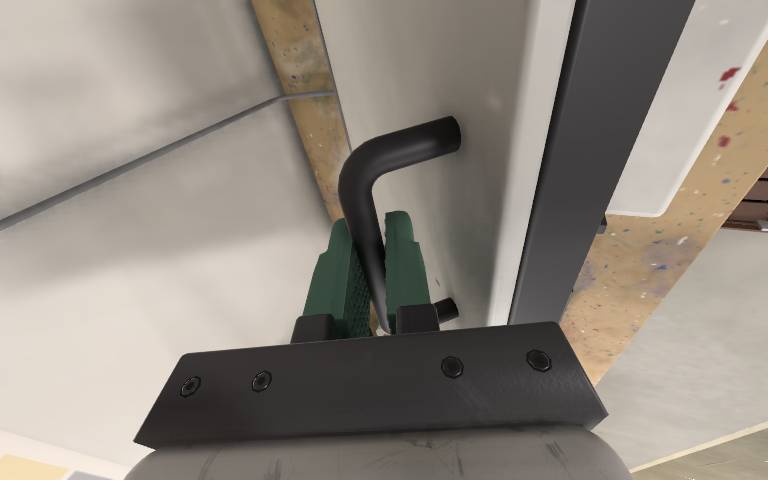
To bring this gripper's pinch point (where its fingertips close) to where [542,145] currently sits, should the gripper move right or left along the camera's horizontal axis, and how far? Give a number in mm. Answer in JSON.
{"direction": "right", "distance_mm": 44}

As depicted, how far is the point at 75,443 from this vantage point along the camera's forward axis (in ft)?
1.06

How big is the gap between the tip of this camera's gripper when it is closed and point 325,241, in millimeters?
595

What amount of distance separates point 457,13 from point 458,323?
141 millimetres

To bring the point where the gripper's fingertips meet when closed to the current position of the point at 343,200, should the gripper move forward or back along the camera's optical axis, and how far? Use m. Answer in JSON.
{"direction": "back", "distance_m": 0.039}

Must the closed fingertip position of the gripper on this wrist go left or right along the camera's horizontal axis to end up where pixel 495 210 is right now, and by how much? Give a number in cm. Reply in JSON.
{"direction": "right", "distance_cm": 3.7}

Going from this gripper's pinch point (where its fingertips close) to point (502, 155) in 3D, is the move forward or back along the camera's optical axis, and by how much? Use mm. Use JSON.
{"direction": "back", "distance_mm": 59}

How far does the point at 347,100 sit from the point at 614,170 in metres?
0.24

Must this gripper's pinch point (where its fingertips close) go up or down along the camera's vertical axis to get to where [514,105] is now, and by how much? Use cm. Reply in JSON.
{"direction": "up", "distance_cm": 3.4}

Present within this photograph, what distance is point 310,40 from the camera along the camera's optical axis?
42.6cm

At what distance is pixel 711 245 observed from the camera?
1.17 m

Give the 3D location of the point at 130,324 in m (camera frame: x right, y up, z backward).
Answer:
(-0.330, -0.110, -0.354)

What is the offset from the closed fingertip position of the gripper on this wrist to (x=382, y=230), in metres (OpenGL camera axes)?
(0.001, 0.014, -0.201)

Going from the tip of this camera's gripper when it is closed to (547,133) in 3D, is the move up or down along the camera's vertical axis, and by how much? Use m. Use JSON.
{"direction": "up", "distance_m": 0.030}

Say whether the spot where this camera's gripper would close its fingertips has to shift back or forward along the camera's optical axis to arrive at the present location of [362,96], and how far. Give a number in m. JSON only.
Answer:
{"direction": "forward", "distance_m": 0.071}

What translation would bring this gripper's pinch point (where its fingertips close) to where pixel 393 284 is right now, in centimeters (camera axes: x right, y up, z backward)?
(0.6, -1.2, 4.4)

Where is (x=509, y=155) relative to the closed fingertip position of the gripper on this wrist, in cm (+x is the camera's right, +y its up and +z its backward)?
(3.6, 2.5, 6.1)

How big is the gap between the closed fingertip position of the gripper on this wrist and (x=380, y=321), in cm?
4.0

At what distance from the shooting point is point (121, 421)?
360mm
